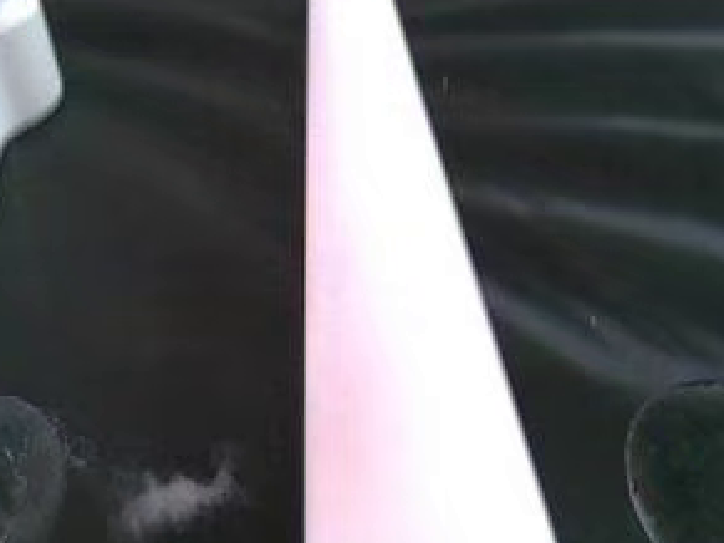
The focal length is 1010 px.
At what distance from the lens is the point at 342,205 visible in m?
0.197

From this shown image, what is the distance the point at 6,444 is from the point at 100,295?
6.51 inches

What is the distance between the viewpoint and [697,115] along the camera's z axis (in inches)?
11.11

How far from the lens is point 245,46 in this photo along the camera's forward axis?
0.365 metres

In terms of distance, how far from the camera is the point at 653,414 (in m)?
0.100

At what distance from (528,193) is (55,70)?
187 mm

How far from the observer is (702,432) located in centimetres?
9.3

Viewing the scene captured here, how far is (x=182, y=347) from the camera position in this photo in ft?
0.733

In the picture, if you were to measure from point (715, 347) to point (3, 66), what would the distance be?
0.238m

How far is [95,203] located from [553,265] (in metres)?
0.130

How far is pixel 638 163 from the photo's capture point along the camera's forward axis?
0.873 feet

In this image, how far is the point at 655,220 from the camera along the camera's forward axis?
0.800 feet

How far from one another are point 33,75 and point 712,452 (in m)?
0.298

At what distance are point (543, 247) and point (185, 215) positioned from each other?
0.095 metres

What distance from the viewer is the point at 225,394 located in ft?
0.686

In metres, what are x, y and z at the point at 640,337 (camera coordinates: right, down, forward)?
(0.056, 0.014, 0.210)

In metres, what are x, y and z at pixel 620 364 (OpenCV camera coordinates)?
(0.050, 0.019, 0.204)

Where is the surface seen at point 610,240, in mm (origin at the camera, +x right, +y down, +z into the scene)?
(56, -7, 239)
